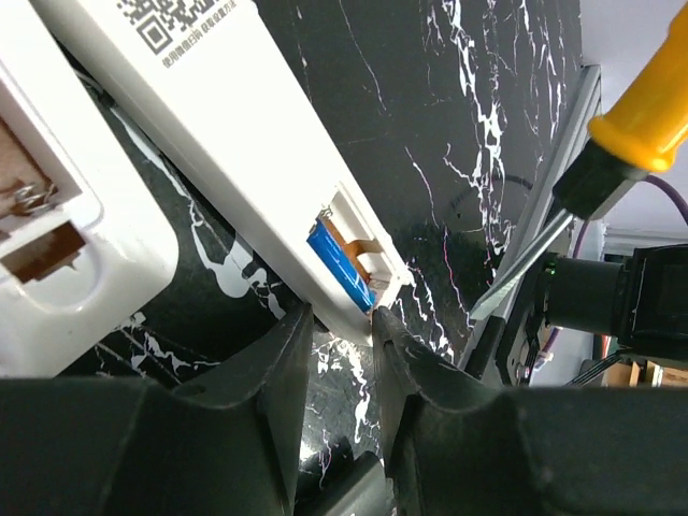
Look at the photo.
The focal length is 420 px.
With only the camera's flash lighting them and equally reflective surfaces, which should I tell someone will look brighter, the blue battery at pixel column 320, row 239 or the screwdriver at pixel column 634, row 142?

the screwdriver

Which direction should the screwdriver at pixel column 634, row 142 be nudged, left or right, to bring it sideways toward the blue battery at pixel column 320, row 239 in the picture?

left

Taking leftward in the camera view as positive, is the sideways position of the screwdriver at pixel column 634, row 142 minus that of the gripper positive or negative?

negative

